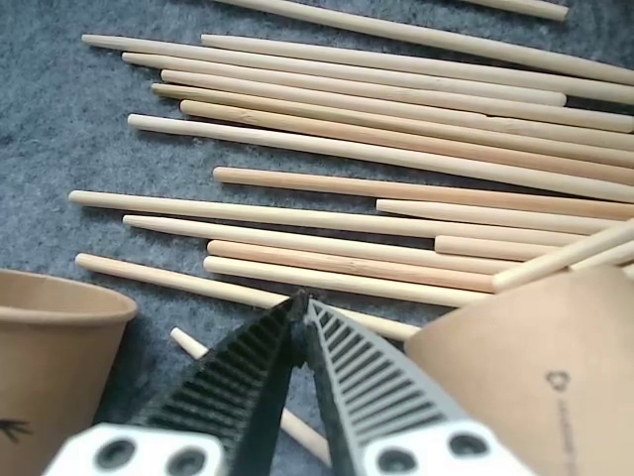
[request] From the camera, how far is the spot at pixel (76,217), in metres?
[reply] 0.178 metres.
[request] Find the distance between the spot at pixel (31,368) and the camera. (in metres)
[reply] 0.112 metres.
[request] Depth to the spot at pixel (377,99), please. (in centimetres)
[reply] 16.2 centimetres.
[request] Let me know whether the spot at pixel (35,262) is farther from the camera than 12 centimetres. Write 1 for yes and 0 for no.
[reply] 1
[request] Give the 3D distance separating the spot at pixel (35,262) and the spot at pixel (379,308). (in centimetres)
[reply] 13.6 centimetres.
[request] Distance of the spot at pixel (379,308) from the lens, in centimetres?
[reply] 14.8 centimetres.
